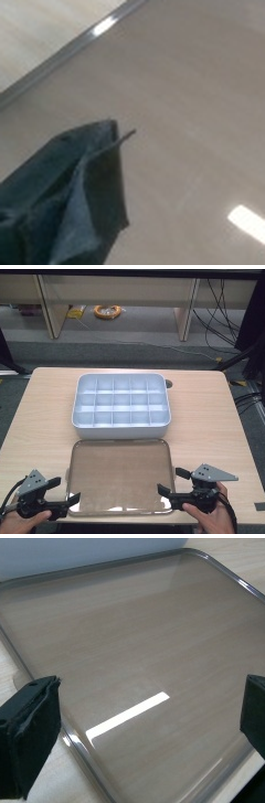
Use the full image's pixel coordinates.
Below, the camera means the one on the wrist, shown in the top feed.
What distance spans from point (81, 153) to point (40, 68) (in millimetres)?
289

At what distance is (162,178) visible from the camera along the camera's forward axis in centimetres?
24.7

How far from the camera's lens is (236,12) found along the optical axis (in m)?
0.315

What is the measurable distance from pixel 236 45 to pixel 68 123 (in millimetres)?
108

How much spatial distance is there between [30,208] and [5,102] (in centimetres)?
29.4

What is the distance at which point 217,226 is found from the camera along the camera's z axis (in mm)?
213

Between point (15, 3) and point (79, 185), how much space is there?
0.415m

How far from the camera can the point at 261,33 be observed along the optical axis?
0.288m

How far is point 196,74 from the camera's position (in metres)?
0.290

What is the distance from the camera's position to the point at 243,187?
220 millimetres

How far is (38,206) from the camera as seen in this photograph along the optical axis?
0.244 ft

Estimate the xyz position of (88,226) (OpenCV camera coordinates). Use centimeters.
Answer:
(-0.6, 1.5, 8.4)

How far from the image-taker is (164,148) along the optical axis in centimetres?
26.0

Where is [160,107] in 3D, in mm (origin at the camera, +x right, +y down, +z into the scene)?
(16, -14, 284)

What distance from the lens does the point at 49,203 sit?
0.249ft

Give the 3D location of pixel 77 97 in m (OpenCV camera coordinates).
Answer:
(-0.031, -0.022, 0.327)
